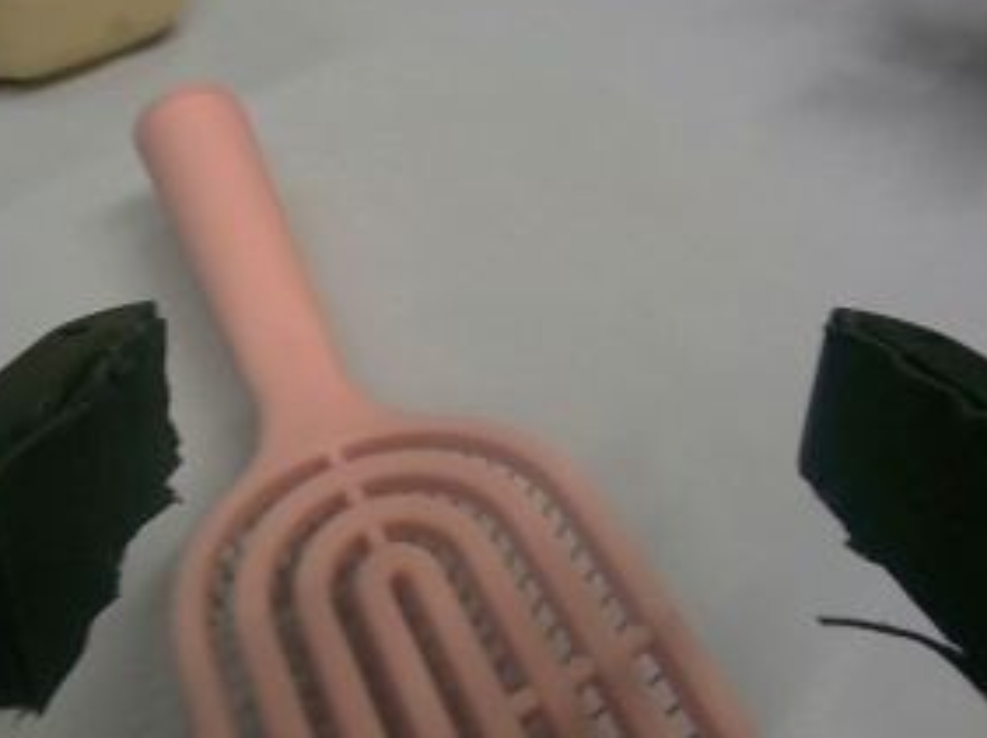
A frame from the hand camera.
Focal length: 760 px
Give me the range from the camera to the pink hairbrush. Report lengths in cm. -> Approx. 12.4 cm
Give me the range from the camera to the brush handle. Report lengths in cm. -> Approx. 18.8 cm
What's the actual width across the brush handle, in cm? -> Approx. 2.3 cm
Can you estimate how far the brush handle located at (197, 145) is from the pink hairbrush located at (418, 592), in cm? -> Approx. 12.2 cm
